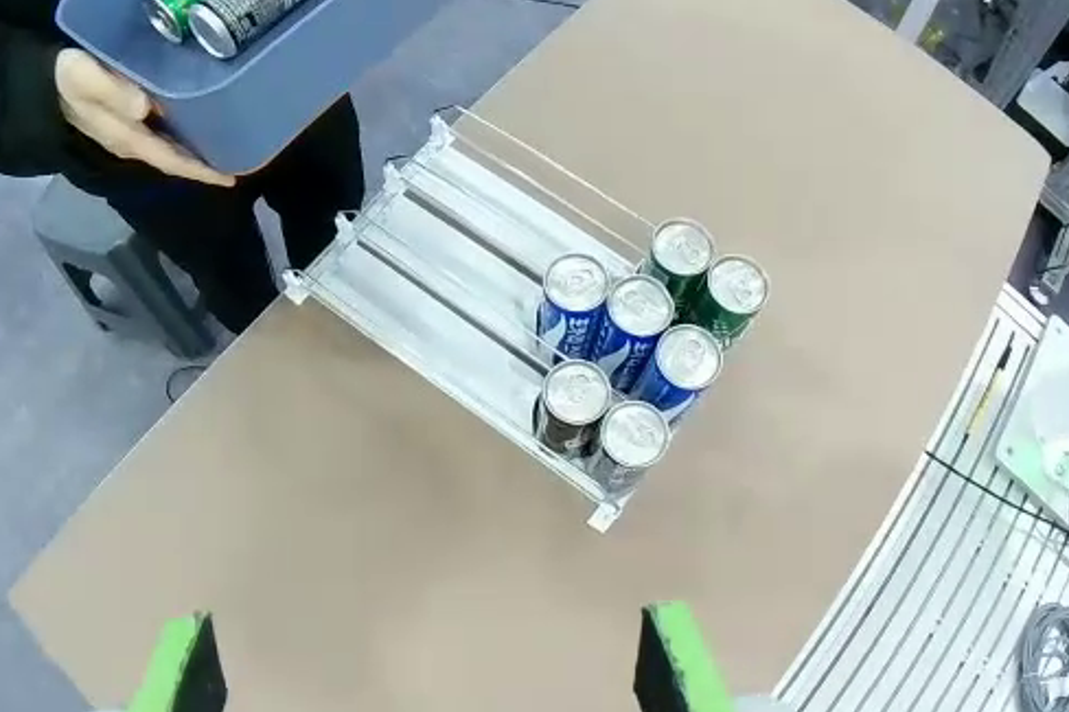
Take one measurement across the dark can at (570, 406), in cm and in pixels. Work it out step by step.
Real size ≈ 4.9 cm
Endpoints: (538, 396), (601, 417)
Size in pixels = √((601 − 538)² + (417 − 396)²) = 66 px
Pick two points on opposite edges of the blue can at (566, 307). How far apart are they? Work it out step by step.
Real size ≈ 4.8 cm
Endpoints: (541, 303), (601, 314)
Size in pixels = √((601 − 541)² + (314 − 303)²) = 61 px
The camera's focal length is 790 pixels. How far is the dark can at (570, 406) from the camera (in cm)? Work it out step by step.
Depth = focal length × real size / size in pixels = 790 × 4.9 / 66 = 58.7 cm
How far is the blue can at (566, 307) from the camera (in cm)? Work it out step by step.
Depth = focal length × real size / size in pixels = 790 × 4.8 / 61 = 62.2 cm
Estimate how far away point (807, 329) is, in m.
0.719
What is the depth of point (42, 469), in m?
1.654
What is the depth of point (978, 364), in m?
0.831
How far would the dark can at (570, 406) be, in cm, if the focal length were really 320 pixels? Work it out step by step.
Depth = focal length × real size / size in pixels = 320 × 4.9 / 66 = 23.8 cm
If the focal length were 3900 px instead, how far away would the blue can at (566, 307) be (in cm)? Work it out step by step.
Depth = focal length × real size / size in pixels = 3900 × 4.8 / 61 = 306.9 cm
